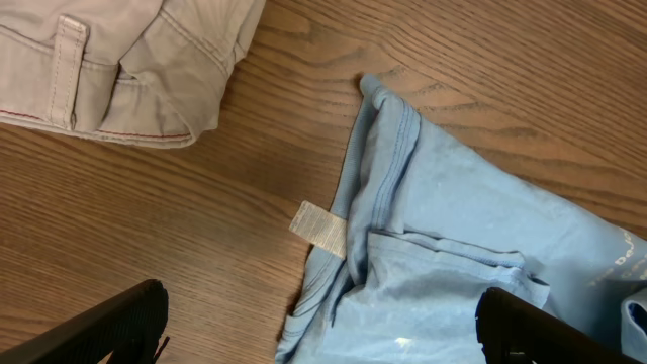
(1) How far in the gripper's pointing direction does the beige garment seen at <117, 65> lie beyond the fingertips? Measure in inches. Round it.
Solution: 4 inches forward.
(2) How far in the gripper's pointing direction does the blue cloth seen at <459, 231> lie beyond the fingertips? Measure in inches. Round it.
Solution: 5 inches forward.
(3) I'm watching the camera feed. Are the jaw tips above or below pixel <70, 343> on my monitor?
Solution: In the picture, the jaw tips are above pixel <70, 343>.
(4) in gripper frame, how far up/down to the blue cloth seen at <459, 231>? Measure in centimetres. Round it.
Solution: The gripper should go 7 centimetres down.
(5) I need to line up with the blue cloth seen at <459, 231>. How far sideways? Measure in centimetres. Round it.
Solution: About 10 centimetres to the right, I think.
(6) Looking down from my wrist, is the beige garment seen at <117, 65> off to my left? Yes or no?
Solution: yes
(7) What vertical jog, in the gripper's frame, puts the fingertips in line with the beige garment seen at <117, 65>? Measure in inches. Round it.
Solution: It's 2 inches up.
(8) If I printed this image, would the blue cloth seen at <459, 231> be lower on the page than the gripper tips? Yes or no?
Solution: No.
